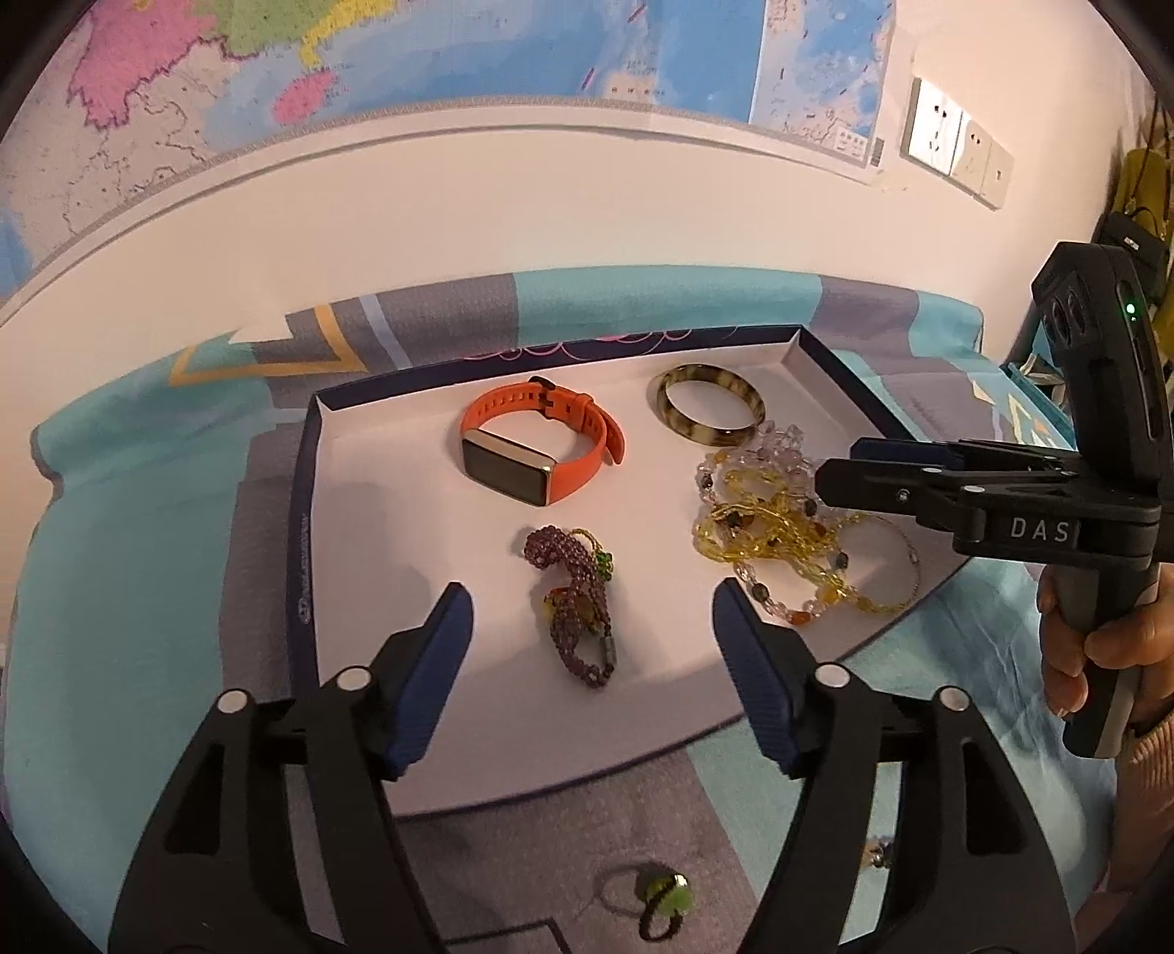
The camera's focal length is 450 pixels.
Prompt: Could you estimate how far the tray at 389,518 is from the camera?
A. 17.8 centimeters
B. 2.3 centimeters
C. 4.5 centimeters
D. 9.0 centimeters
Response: A. 17.8 centimeters

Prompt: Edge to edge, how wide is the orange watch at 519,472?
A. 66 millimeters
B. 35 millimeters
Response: A. 66 millimeters

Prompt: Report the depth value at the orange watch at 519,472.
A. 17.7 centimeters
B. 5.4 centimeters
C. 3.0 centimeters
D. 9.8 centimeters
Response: A. 17.7 centimeters

